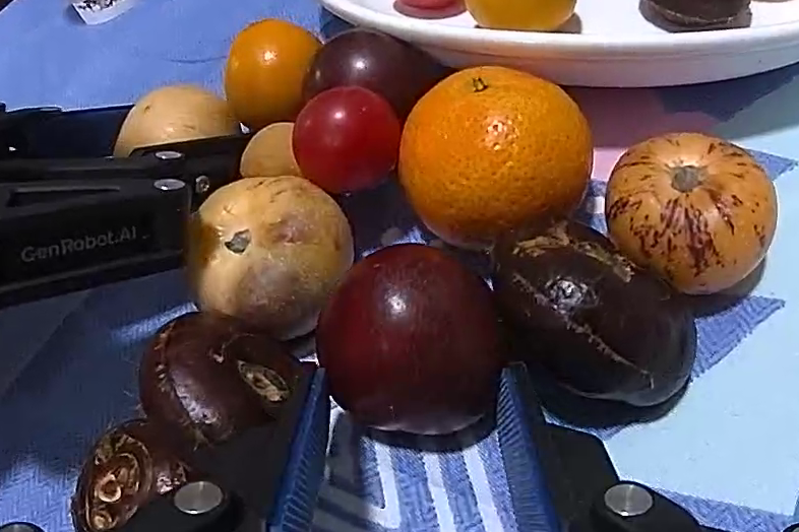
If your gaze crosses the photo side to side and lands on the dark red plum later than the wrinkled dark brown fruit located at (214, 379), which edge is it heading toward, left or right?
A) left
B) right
B)

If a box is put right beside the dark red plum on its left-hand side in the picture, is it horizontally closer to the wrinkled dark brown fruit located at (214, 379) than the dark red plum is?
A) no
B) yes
B)

